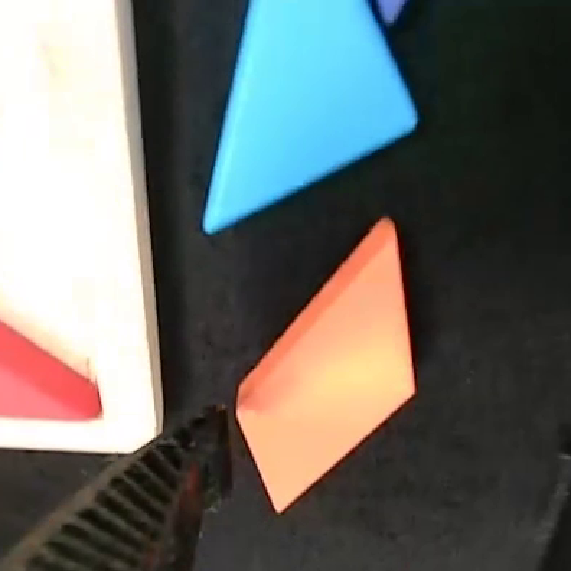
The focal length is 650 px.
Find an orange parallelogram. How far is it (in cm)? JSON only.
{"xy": [330, 366], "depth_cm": 11.9}
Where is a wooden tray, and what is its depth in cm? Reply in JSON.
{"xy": [142, 218], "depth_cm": 10.5}
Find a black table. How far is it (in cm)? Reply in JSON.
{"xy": [527, 218], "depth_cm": 10.8}
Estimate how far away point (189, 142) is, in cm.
10.0
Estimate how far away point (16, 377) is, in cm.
12.2
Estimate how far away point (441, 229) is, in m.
0.11
